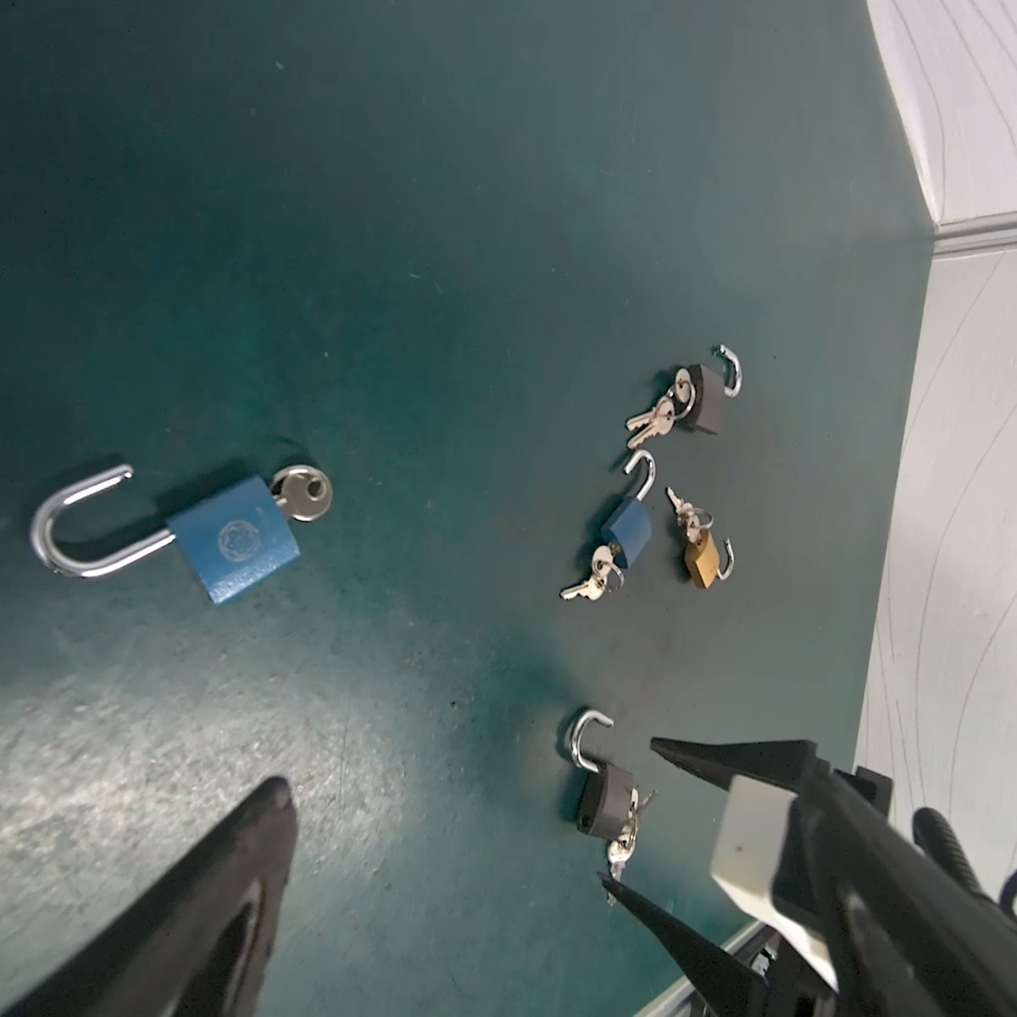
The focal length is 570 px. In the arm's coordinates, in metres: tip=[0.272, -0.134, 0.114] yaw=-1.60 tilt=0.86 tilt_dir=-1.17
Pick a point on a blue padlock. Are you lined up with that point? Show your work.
Blue padlock: pixel (235, 536)
Going straight down, the gripper lands at: (270, 634)
Offset right in the image ~ -0.011 m
Offset up in the image ~ 0.031 m
Image right, in the arm's axes = (cos(yaw), sin(yaw)) = (cos(-1.60), sin(-1.60)) = (-0.029, -1.000)
Image up, in the arm's axes = (-sin(yaw), cos(yaw)) = (1.000, -0.029)
Move = offset right * image right + offset up * image up = -0.011 * (-0.029, -1.000) + 0.031 * (1.000, -0.029) = (0.031, 0.010) m
Target = tip + move = (0.272, -0.134) + (0.031, 0.010) = (0.303, -0.124) m
Distance to move = sqrt(0.031**2 + 0.010**2) = 0.033 m
Lined up (within 0.02 m)? 0.033 >= 0.02, so no
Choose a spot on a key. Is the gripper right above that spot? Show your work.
Key: pixel (302, 492)
Going straight down, the gripper lands at: (270, 634)
Offset right in the image ~ 0.010 m
Offset up in the image ~ 0.038 m
Image right, in the arm's axes = (cos(yaw), sin(yaw)) = (cos(-1.60), sin(-1.60)) = (-0.029, -1.000)
Image up, in the arm's axes = (-sin(yaw), cos(yaw)) = (1.000, -0.029)
Move = offset right * image right + offset up * image up = 0.010 * (-0.029, -1.000) + 0.038 * (1.000, -0.029) = (0.038, -0.011) m
Target = tip + move = (0.272, -0.134) + (0.038, -0.011) = (0.310, -0.145) m
Distance to move = sqrt(0.038**2 + (-0.011)**2) = 0.040 m
Lined up (within 0.02 m)? 0.040 >= 0.02, so no
